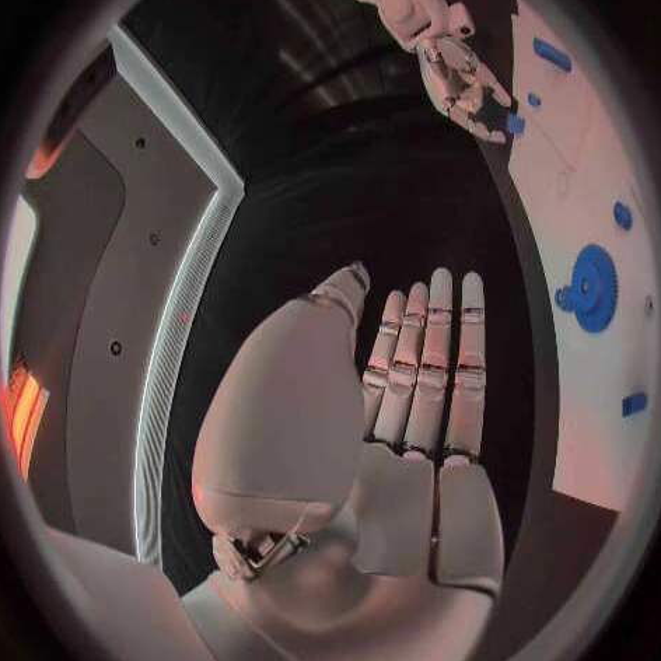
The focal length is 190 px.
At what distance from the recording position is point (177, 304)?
1.050 meters

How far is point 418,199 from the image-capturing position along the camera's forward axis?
660mm

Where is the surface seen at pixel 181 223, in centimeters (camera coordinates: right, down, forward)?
(-108.7, -62.2, 104.8)

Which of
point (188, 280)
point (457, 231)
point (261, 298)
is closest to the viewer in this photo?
point (457, 231)

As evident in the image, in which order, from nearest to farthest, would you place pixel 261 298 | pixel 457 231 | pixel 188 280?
pixel 457 231
pixel 261 298
pixel 188 280

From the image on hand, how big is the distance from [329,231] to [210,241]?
3.318 ft

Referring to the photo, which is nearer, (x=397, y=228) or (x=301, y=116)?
(x=397, y=228)

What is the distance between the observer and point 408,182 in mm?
706

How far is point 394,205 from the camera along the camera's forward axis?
27.64 inches

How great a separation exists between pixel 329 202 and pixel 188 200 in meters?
1.107

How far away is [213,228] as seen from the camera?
4.035 feet

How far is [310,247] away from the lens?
2.717 feet

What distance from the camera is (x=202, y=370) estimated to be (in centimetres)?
91.3

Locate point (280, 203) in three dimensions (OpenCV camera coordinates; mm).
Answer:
(-313, -636, 1069)

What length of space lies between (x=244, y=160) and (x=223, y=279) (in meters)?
0.841

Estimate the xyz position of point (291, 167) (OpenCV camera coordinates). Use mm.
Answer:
(-282, -948, 1171)

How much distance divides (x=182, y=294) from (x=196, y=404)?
25.06 inches

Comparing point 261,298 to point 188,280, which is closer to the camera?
point 261,298

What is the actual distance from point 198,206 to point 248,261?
28.07 inches

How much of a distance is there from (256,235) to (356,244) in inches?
26.79

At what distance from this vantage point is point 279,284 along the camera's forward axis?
0.834 m

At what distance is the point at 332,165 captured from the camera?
3.188 ft

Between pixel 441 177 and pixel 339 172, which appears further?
pixel 339 172
